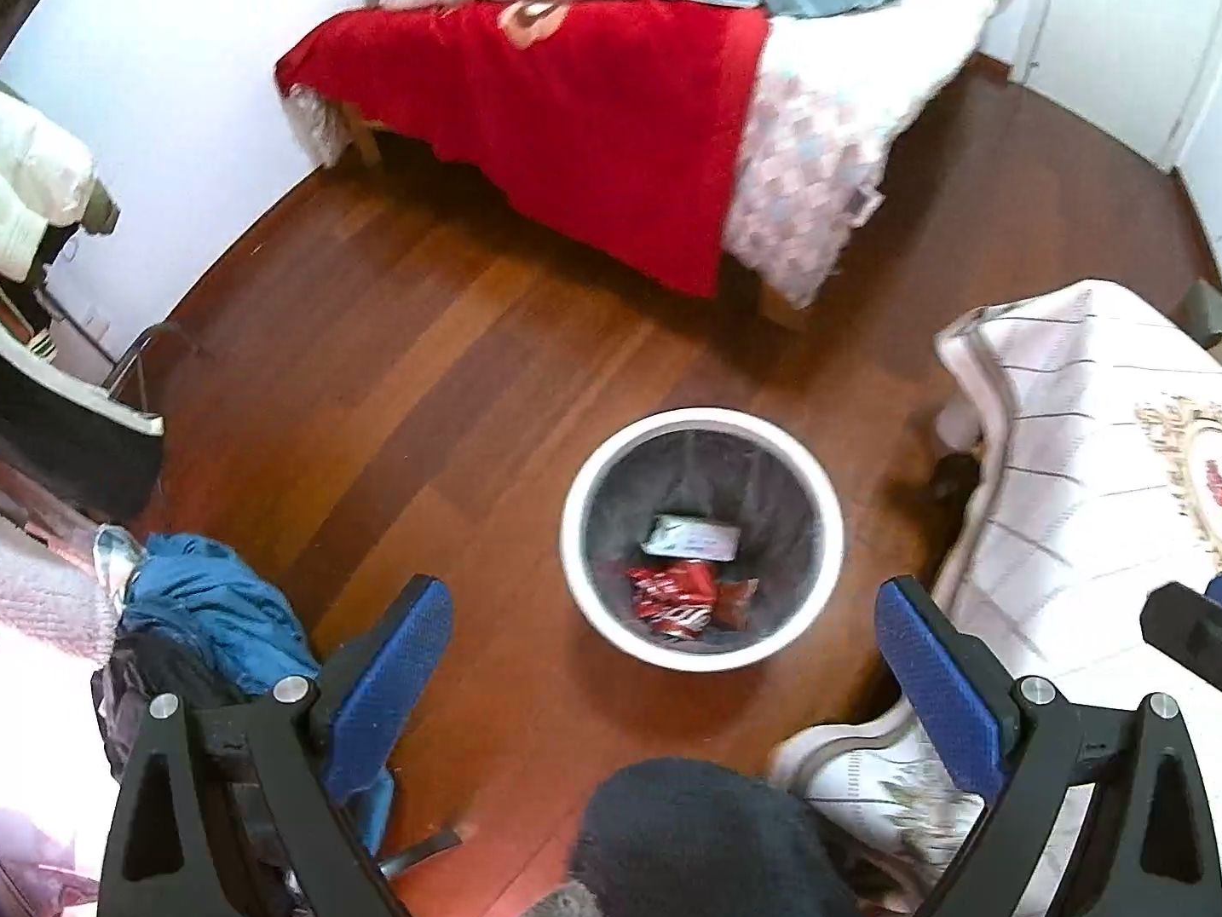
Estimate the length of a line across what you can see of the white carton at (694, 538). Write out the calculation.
Real size ≈ 11.2 cm
Edges: (647, 535), (738, 542)
Apparent size = √((738 − 647)² + (542 − 535)²) = 91 px
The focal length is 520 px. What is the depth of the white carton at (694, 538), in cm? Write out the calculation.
Distance = focal length × real size ÷ apparent size = 520 × 11.2 ÷ 91 = 64.0 cm
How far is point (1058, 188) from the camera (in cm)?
112.9
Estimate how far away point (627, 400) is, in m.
0.81
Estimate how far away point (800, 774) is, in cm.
31.7
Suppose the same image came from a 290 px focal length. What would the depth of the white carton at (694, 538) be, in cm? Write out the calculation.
Distance = focal length × real size ÷ apparent size = 290 × 11.2 ÷ 91 = 35.7 cm
